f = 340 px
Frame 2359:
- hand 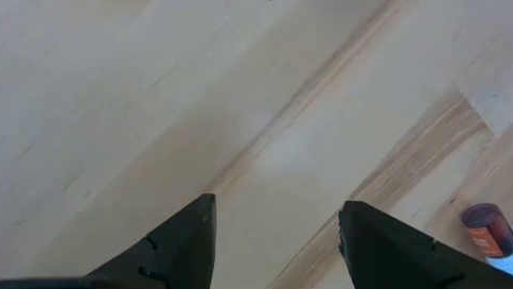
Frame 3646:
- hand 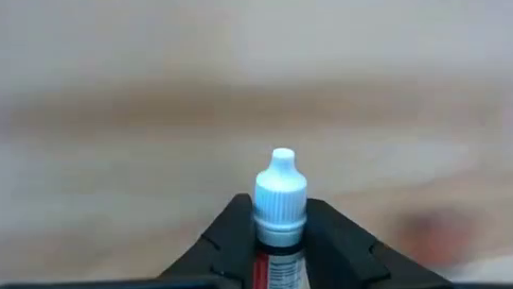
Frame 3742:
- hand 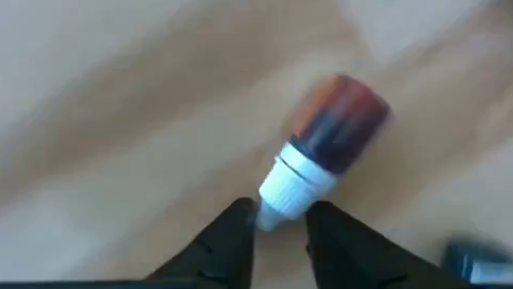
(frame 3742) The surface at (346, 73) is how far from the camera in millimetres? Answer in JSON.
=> {"value_mm": 105}
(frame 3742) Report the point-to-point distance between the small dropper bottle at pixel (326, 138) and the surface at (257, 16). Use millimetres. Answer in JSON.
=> {"value_mm": 41}
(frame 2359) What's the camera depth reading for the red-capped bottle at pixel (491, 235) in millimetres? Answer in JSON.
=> {"value_mm": 175}
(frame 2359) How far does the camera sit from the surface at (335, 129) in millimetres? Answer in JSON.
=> {"value_mm": 172}
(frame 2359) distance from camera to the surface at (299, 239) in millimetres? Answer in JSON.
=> {"value_mm": 169}
